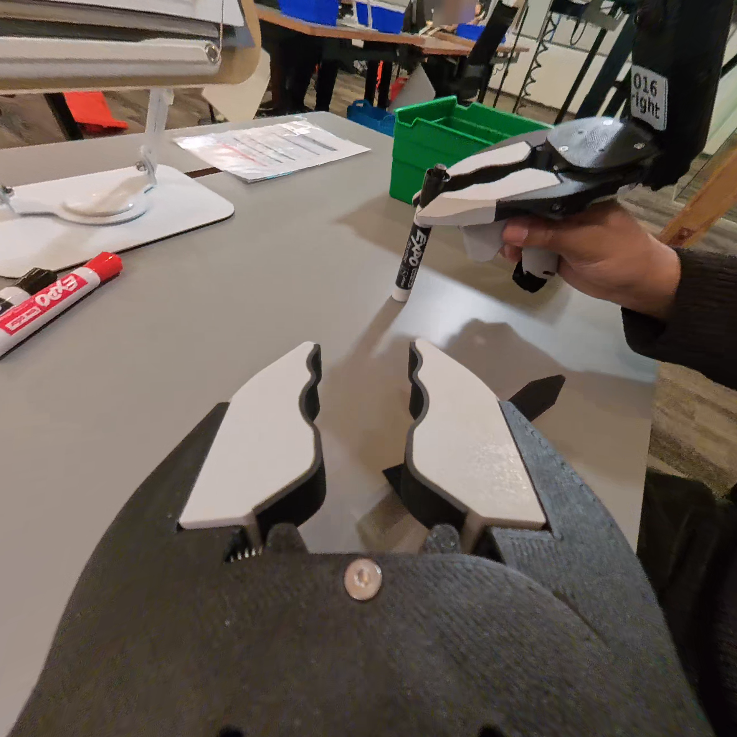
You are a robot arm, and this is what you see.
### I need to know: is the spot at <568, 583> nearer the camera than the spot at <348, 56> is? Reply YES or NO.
YES

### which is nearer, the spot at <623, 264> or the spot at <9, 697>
The spot at <9, 697>

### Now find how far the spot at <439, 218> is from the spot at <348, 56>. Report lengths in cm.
254 cm

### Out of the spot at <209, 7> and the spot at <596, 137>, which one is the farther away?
The spot at <209, 7>

